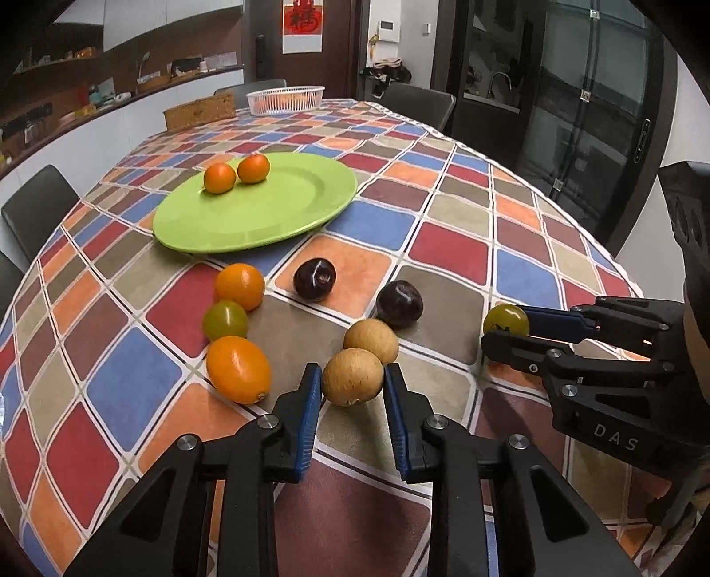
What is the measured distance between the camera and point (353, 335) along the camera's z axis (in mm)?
140

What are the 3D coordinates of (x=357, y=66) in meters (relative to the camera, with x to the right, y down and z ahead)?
(0.045, -1.952, 1.644)

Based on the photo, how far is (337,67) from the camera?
1.708 meters

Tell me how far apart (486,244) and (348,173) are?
0.534ft

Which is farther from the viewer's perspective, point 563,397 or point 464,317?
point 464,317

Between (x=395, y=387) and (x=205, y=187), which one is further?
(x=205, y=187)

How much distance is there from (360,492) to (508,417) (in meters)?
0.092

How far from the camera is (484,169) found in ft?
1.303

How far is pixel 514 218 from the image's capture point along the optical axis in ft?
0.932

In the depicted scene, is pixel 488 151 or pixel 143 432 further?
pixel 488 151

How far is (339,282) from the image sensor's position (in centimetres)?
19.2

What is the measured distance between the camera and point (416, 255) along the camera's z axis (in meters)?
0.217

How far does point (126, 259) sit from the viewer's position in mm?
206

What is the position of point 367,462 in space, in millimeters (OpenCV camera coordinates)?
(7, 76, 114)

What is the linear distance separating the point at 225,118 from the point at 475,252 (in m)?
0.919

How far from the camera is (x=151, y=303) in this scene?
170 mm

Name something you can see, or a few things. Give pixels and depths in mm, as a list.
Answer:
- tan round fruit (353,383): 111 mm
- green plate (249,209): 251 mm
- small green tomato (225,320): 139 mm

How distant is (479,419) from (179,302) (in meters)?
0.212
